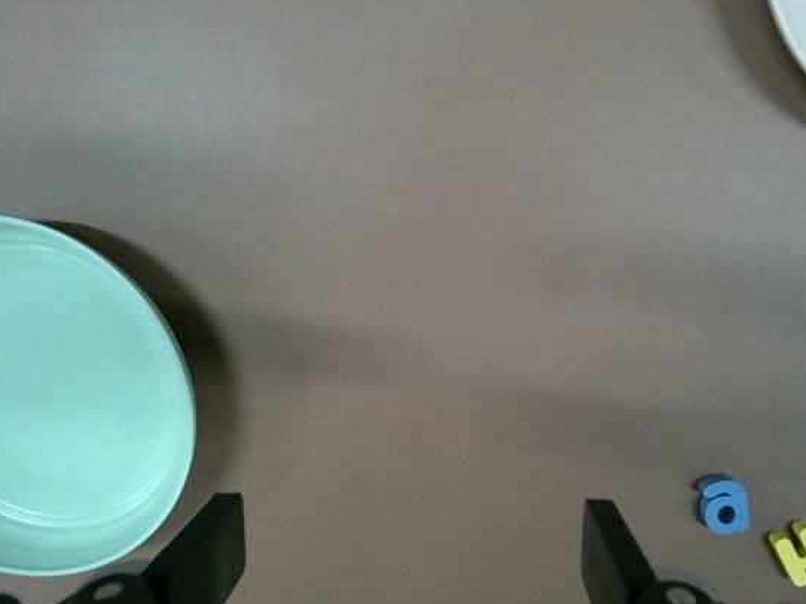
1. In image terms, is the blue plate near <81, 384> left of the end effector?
Yes.
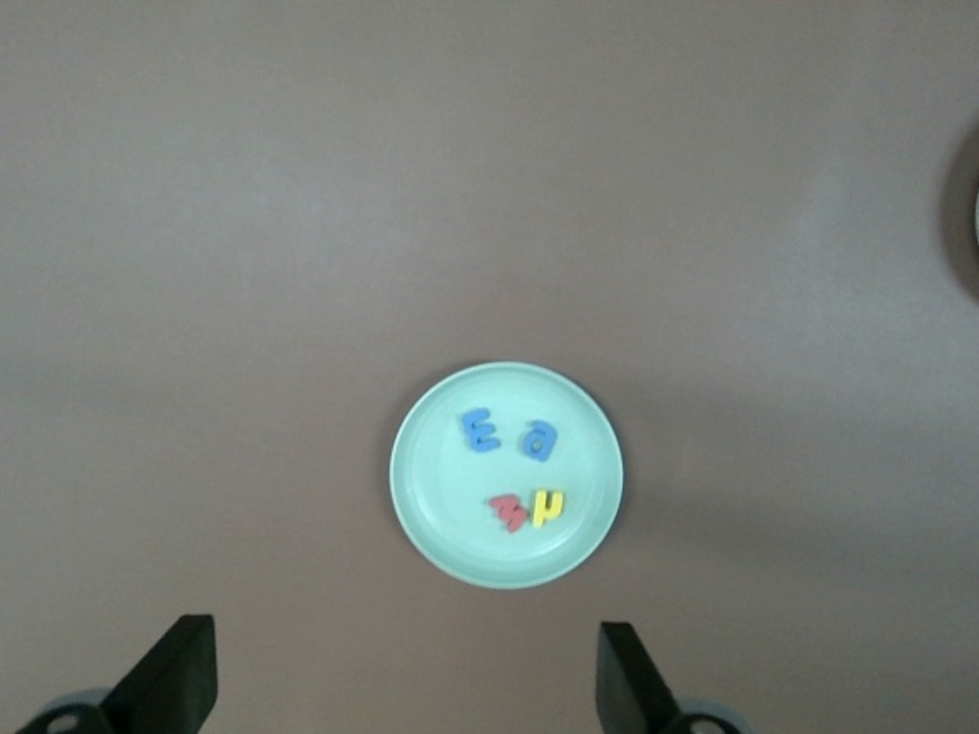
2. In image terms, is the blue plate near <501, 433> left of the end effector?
No.
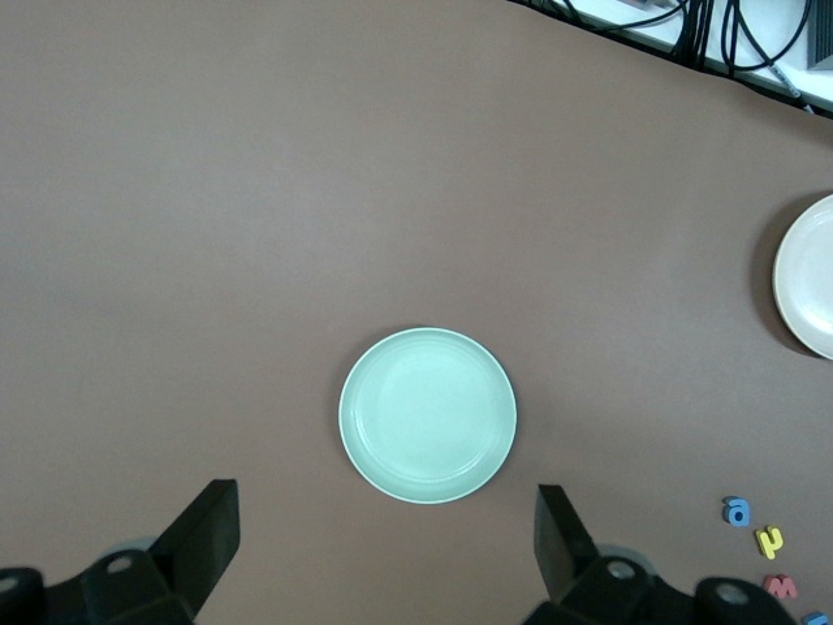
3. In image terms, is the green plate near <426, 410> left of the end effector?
No.
